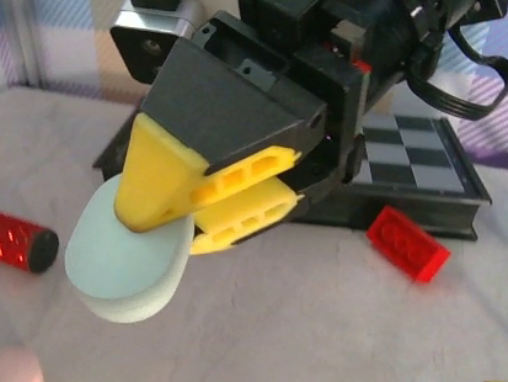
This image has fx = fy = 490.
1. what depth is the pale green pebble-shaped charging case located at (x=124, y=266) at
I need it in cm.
I'd estimate 16.5 cm.
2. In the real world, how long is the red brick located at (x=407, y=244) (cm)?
Probably 6.9 cm.
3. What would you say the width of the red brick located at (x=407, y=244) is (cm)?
That'd be about 3.6 cm.
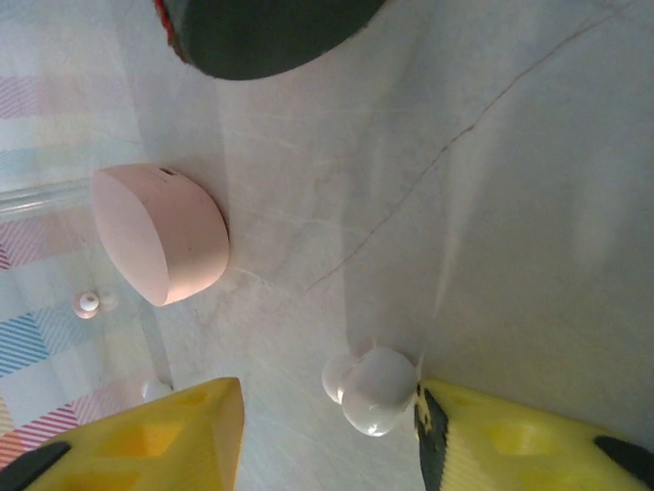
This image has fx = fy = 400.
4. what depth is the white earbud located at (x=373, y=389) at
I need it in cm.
I'd estimate 8.7 cm.
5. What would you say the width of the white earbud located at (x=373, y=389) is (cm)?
That'd be about 1.9 cm.
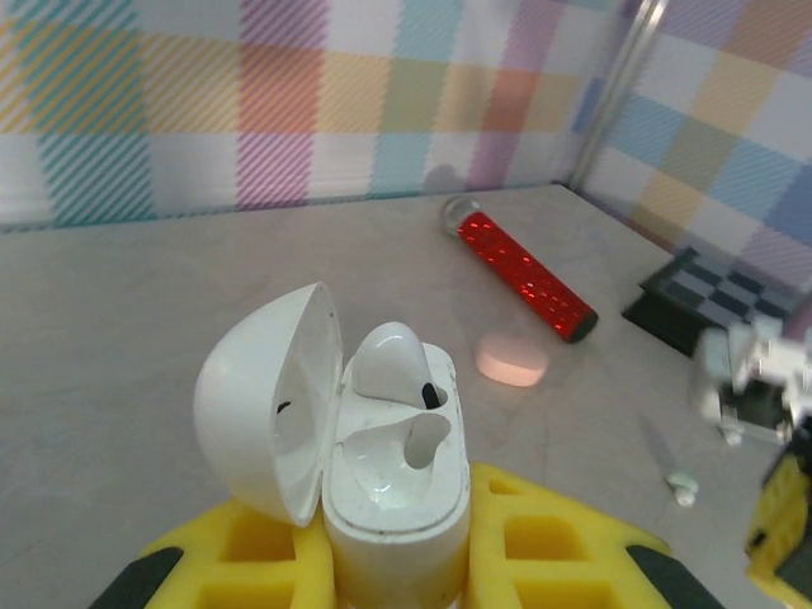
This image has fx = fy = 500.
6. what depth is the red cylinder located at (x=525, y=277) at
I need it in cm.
I'd estimate 51.1 cm.
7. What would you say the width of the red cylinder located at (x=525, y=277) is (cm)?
That'd be about 4.0 cm.
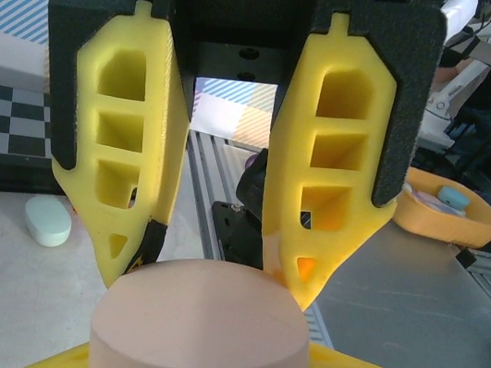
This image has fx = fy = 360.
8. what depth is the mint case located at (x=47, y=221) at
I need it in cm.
I'd estimate 37.3 cm.
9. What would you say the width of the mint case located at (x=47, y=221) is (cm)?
That'd be about 4.3 cm.
